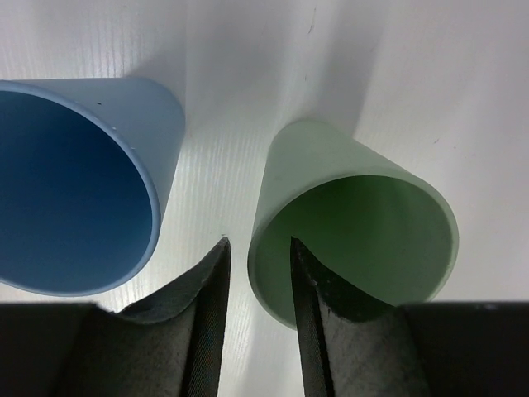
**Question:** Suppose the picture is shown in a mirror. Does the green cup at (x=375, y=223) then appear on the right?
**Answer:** no

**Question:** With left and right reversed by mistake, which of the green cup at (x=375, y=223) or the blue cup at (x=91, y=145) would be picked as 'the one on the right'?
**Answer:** the blue cup

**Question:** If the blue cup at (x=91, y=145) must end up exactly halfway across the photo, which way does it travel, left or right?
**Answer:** right

